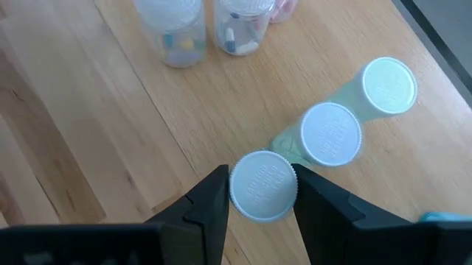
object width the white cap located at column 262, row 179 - 0.025 metres
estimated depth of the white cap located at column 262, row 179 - 0.089 metres
